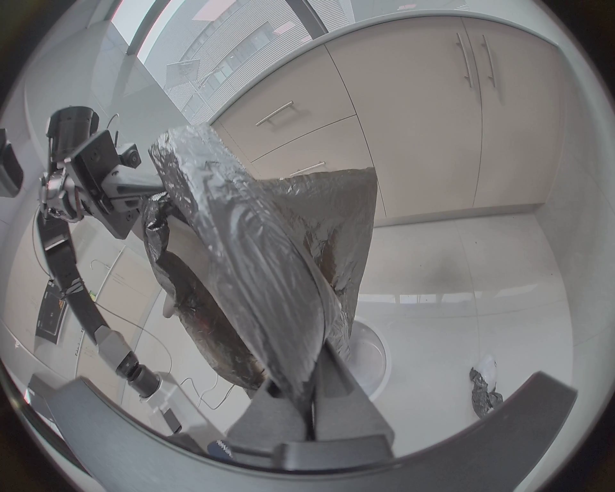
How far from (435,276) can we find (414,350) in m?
0.287

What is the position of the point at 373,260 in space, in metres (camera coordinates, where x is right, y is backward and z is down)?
(0.298, -0.727, 0.066)

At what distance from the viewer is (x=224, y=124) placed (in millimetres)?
496

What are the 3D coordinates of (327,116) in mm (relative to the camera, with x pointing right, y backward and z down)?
(58, -420, -388)

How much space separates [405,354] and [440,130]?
0.711 meters

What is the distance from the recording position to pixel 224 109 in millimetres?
435

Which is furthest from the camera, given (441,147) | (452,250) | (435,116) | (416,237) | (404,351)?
(416,237)

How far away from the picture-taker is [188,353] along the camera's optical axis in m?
0.914

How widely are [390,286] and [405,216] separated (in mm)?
338

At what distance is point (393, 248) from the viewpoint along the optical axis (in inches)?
28.07

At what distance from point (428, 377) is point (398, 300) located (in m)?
0.295

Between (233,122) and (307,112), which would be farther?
(233,122)

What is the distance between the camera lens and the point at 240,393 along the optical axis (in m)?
0.596

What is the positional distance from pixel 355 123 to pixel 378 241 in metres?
0.534

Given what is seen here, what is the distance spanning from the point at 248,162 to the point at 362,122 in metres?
0.468

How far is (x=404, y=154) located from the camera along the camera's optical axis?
45.0 cm

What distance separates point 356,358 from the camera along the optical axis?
507 mm

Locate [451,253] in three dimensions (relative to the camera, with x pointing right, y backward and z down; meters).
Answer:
(0.592, -0.554, 0.029)

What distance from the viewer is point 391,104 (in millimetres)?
340

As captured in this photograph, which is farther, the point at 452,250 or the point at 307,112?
the point at 452,250

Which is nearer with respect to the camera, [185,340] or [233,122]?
[233,122]

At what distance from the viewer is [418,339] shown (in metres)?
0.455

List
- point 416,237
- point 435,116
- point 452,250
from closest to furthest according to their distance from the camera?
point 435,116, point 452,250, point 416,237
